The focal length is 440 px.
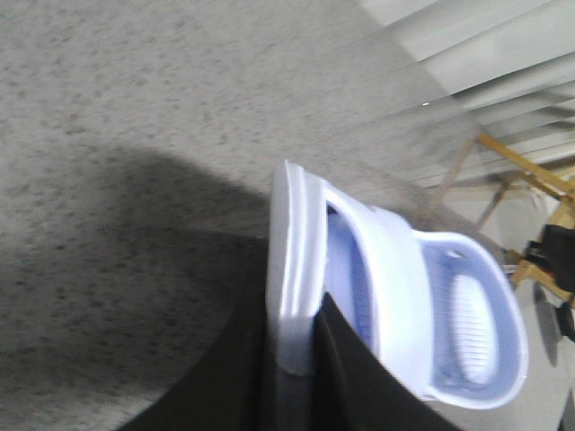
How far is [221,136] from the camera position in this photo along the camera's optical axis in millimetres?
250

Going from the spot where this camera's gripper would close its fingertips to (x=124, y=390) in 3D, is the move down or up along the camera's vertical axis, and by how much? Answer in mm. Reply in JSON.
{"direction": "down", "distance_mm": 40}

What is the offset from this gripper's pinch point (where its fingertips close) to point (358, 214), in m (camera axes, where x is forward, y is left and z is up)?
(0.036, -0.025, 0.027)

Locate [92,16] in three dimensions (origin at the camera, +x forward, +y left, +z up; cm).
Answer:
(19.8, 8.7, 8.0)

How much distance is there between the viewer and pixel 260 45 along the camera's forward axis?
0.306m

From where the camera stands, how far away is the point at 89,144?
182 millimetres

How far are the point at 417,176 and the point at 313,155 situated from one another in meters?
0.236

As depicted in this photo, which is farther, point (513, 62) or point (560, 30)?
point (513, 62)

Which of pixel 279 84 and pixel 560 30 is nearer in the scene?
pixel 279 84

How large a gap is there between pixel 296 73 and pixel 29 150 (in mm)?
217

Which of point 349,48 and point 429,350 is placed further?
point 349,48

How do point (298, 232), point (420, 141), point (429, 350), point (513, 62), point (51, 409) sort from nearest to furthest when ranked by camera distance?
point (298, 232), point (51, 409), point (429, 350), point (420, 141), point (513, 62)

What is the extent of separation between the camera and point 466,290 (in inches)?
9.49

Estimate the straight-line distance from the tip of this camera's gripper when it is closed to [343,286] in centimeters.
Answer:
4.3

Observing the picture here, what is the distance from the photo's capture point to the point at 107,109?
0.633 ft

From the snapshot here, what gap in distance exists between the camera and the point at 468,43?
627mm

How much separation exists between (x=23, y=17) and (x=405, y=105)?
0.452 meters

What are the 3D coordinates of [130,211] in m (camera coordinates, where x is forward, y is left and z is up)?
(0.191, 0.067, -0.006)

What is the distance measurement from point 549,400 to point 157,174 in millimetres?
978

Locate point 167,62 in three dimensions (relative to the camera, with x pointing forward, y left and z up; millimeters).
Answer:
(229, 62, 70)

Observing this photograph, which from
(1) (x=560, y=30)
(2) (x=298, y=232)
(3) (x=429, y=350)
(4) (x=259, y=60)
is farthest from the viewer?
(1) (x=560, y=30)

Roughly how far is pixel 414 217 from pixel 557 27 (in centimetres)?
36.1

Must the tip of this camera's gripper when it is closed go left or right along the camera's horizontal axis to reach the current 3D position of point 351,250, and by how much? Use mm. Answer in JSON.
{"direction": "right", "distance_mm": 23}

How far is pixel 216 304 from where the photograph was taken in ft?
0.720

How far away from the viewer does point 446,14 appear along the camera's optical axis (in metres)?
0.551

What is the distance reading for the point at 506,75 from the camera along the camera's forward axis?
76.2 cm

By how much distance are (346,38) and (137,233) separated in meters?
0.325
